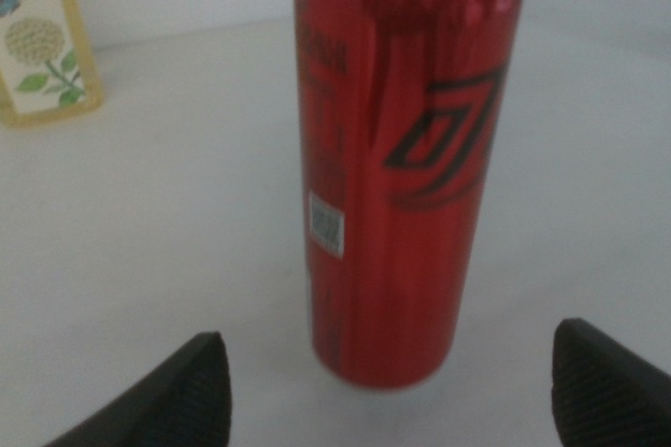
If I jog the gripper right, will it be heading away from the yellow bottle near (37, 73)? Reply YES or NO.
YES.

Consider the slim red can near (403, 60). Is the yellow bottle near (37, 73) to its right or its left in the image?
Left.

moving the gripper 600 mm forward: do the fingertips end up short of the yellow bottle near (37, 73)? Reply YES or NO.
NO.

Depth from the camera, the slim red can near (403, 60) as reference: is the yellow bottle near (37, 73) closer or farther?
Farther.

